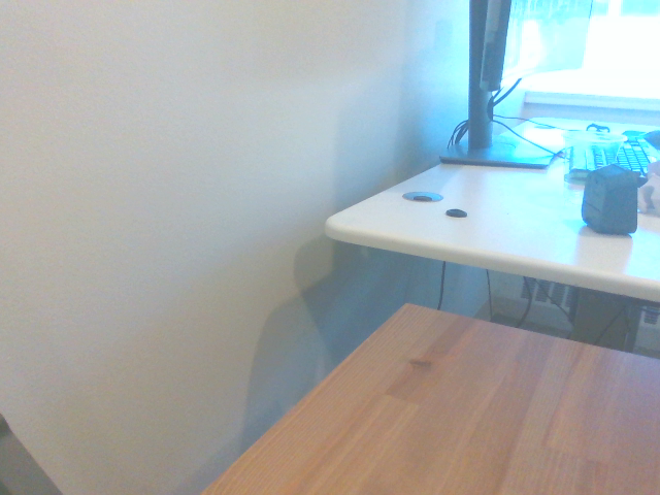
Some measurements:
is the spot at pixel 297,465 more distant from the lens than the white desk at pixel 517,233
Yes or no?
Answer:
no
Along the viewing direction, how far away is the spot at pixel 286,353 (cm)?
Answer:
102.6
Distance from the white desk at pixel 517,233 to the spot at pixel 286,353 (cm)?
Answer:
41.2
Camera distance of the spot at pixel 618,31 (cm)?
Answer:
179.7
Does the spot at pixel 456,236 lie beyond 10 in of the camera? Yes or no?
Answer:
yes
